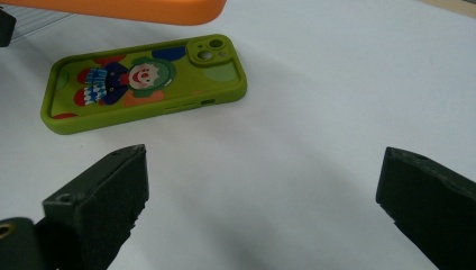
**Camera distance of the green case at x=116, y=87? [mm]**
About 188 mm from the camera.

**What is the maximum extent of the green case at x=116, y=87? [mm]**
It measures roughly 148 mm.

